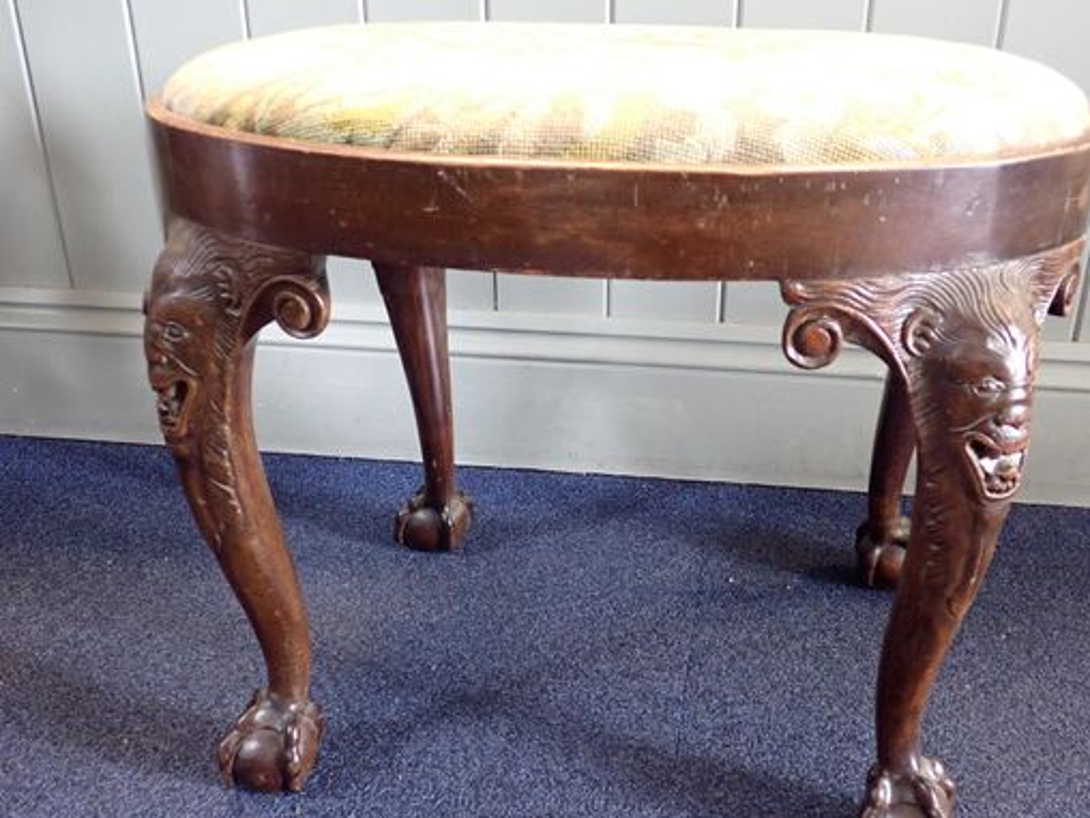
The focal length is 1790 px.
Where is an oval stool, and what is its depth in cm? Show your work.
Position in the image: (627, 192)
Edges: (170, 250), (1065, 301)
Size in the image = sqrt((1065 - 170)**2 + (301 - 250)**2) = 896 px
Physical size ~ 51.5 cm
Depth = focal length * physical size / size in the image = 1790 * 51.5 / 896 = 102.9 cm
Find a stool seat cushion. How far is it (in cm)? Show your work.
Position in the image: (631, 95)
Edges: (168, 82), (1088, 108)
Size in the image = sqrt((1088 - 168)**2 + (108 - 82)**2) = 920 px
Physical size ~ 52.5 cm
Depth = focal length * physical size / size in the image = 1790 * 52.5 / 920 = 102.1 cm
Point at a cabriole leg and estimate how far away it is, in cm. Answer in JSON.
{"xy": [955, 488], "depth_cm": 105.4}
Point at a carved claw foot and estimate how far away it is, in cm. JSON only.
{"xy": [908, 816], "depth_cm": 116.2}
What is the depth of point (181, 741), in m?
1.280
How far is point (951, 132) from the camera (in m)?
0.999
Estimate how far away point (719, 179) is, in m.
0.983
